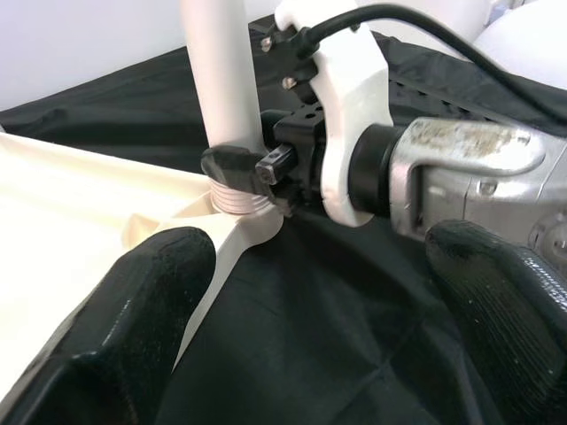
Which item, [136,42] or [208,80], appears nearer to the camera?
[208,80]

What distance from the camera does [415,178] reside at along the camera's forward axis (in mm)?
152

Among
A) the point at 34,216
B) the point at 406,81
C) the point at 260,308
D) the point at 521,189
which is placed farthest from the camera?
the point at 406,81

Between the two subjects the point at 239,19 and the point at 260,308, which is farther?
the point at 260,308

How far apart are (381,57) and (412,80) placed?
0.941 ft

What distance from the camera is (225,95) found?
0.629 feet

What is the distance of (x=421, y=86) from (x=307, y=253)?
0.876ft

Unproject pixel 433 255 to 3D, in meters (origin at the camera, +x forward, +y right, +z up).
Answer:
(0.094, 0.039, -0.012)

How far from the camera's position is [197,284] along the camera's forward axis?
9.0cm

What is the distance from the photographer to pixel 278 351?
21.3 cm

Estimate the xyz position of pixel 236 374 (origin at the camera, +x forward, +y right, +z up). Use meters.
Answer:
(0.206, -0.028, -0.094)

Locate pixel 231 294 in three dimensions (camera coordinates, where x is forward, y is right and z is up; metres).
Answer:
(0.239, -0.036, -0.057)

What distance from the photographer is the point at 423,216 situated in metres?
0.159

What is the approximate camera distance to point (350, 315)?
222 millimetres

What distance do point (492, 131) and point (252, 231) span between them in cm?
16.2

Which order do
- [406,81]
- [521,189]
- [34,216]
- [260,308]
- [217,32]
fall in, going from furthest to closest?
[406,81], [34,216], [260,308], [217,32], [521,189]

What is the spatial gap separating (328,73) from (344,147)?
0.032 m

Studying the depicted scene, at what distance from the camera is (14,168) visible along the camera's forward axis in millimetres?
345

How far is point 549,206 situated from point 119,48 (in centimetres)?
54.4

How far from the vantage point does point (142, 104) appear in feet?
1.344

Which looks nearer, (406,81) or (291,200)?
(291,200)

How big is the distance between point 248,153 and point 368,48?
0.080 meters

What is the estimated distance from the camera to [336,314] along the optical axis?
224 mm
